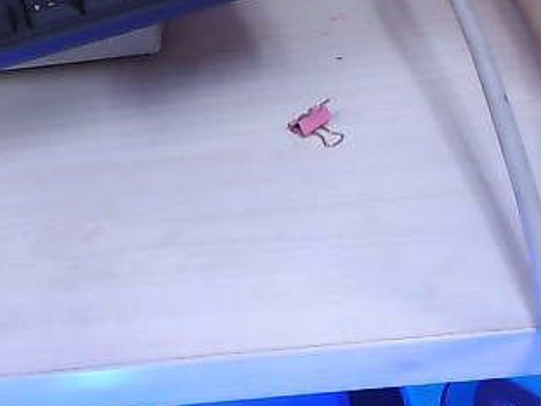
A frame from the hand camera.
| point (78,172) distance to camera | 32.3 cm. |
| camera depth of the small pink binder clip seen at (309,124) | 32.8 cm. |
| depth separation point (325,176) to point (456,51) | 4.7 cm. |
| depth to point (193,299) | 27.4 cm. |
| point (538,170) distance to camera | 30.3 cm. |
| camera range to point (175,136) | 33.3 cm. |
| point (58,205) depth (from camera) | 31.0 cm. |
